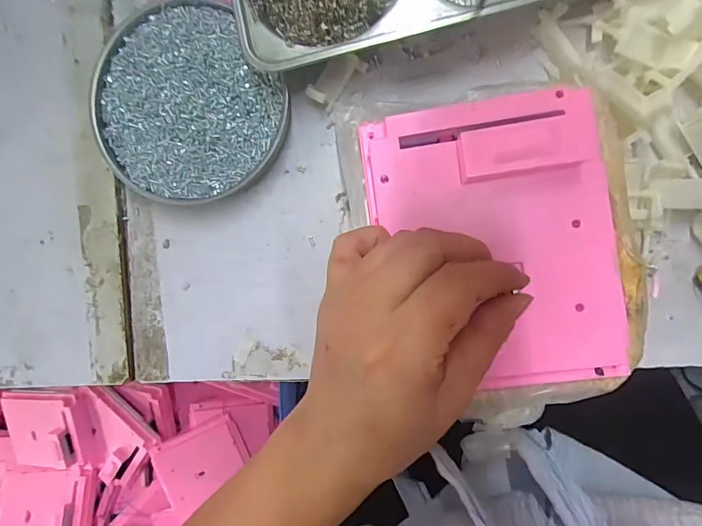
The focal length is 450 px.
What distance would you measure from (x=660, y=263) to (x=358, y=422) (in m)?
0.23

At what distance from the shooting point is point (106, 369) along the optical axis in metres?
0.33

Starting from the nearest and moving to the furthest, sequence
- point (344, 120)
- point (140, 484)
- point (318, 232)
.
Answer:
point (344, 120), point (318, 232), point (140, 484)

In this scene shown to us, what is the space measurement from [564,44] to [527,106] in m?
0.07

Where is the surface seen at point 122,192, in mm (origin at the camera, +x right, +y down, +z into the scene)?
(-169, -52, 324)

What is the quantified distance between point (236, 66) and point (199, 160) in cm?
6.7

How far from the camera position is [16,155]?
1.079 feet

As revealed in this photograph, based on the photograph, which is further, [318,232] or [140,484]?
[140,484]

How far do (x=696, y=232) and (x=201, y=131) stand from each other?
327 millimetres

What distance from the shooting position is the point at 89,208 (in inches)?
12.71

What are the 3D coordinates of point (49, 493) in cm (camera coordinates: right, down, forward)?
(-47.7, 36.5, 68.7)

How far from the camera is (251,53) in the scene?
0.27m

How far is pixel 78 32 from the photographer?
32.3 centimetres

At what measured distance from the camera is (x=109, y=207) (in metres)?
0.32

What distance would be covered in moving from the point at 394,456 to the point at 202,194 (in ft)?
0.68

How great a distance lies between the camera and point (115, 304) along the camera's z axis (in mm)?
323

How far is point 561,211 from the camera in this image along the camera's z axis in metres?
0.24

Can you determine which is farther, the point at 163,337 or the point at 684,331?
the point at 163,337

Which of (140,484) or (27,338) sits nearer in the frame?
(27,338)

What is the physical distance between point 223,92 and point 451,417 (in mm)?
251

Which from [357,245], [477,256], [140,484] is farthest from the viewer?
[140,484]

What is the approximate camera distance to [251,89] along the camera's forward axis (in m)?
0.30

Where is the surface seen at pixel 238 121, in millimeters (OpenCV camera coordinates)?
(-77, -97, 304)
